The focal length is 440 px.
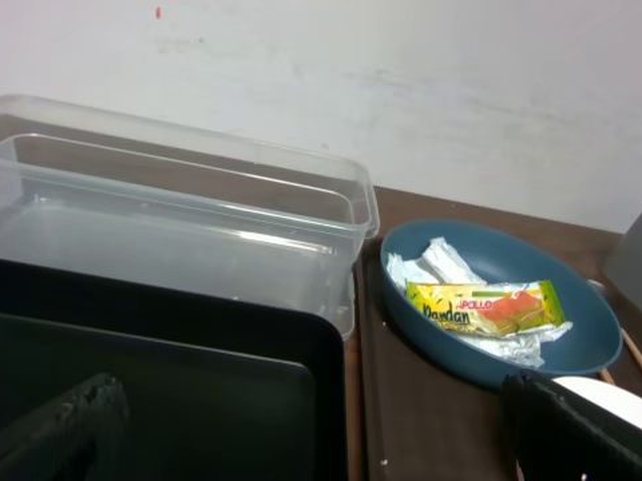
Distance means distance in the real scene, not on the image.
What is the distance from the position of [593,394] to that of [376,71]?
1.375 ft

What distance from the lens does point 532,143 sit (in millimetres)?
591

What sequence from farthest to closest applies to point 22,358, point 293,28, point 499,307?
point 293,28 → point 499,307 → point 22,358

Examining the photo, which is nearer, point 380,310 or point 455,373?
point 455,373

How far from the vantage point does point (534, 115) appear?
57.1cm

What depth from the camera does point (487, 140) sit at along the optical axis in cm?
58.8

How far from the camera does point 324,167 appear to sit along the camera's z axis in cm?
39.9

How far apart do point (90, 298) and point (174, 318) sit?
5.8cm

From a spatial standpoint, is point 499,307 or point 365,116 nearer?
point 499,307

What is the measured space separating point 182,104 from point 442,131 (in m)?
0.344

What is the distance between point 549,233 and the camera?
1.978 ft

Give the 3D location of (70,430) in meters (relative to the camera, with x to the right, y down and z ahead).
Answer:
(-0.044, 0.034, 0.075)

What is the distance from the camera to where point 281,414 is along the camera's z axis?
27.5 centimetres

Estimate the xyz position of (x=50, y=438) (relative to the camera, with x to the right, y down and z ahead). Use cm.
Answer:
(-4.4, 3.3, 6.9)

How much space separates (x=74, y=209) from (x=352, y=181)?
22.1cm

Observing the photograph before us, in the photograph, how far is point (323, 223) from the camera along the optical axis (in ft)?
0.932

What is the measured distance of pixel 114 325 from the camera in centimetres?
30.1

